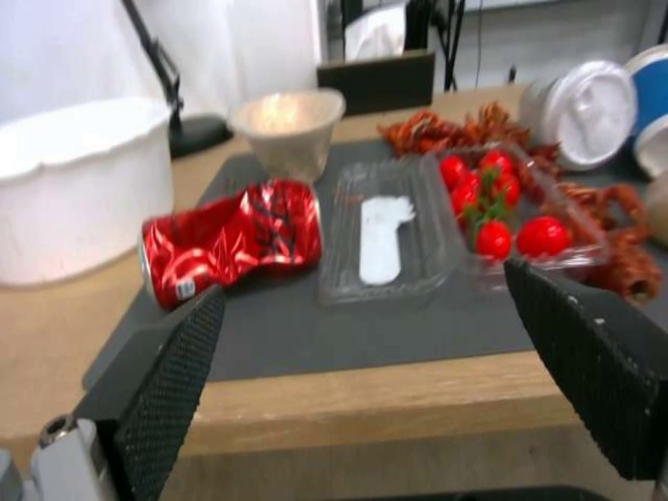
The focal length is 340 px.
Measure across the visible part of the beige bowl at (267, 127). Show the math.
Real size ≈ 12.7 cm
Edges: (228, 122), (330, 137)
Size in the image = √((330 − 228)² + (137 − 122)²) = 103 px
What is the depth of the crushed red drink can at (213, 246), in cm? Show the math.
Real size ≈ 13.5 cm
Edges: (143, 269), (319, 213)
Size in the image = √((319 − 143)² + (269 − 213)²) = 185 px
Distance from the camera = focal length × real size ÷ size in the image = 340 × 13.5 ÷ 185 = 24.8 cm
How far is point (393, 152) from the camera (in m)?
0.492
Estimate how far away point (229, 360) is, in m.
0.231
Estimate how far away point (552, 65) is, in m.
2.622
